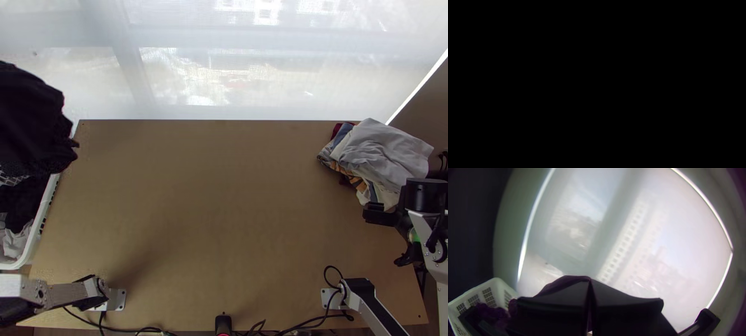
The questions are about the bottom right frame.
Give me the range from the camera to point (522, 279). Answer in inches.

31.9 inches

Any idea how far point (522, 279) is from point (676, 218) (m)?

1.307 metres

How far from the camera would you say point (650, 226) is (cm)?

56.4 centimetres

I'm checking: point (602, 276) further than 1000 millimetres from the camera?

No

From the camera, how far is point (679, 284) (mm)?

605 millimetres

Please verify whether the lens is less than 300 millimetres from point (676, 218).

No

